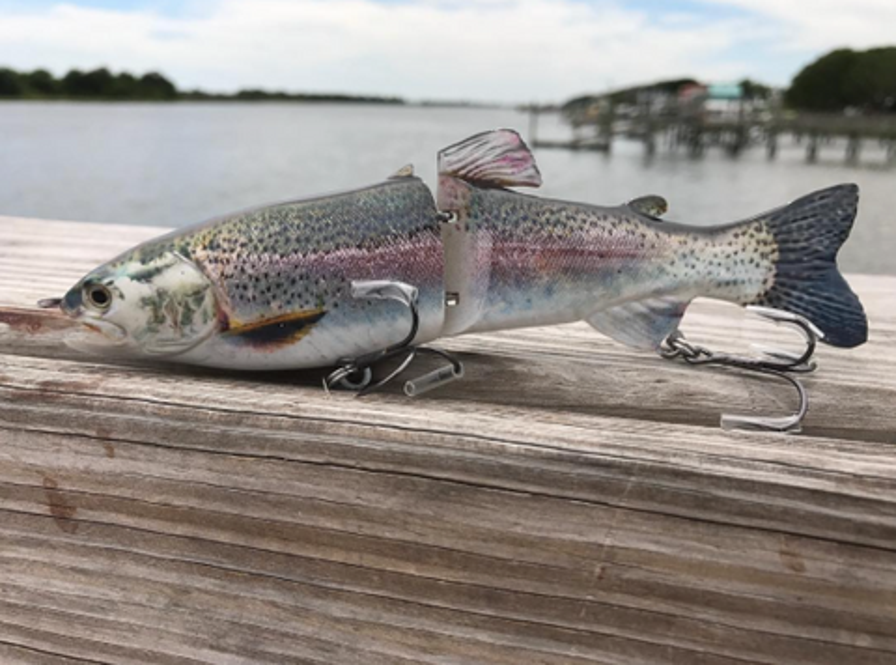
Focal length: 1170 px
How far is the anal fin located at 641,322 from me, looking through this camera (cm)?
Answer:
~30.1 cm.
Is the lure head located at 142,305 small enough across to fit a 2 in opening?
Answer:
Yes.
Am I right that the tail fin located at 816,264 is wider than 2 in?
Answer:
No.
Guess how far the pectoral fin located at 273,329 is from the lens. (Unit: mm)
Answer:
~281 mm.
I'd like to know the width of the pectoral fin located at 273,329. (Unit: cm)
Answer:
~0.7 cm.
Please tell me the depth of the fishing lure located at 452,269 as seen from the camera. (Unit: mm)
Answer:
~287 mm.
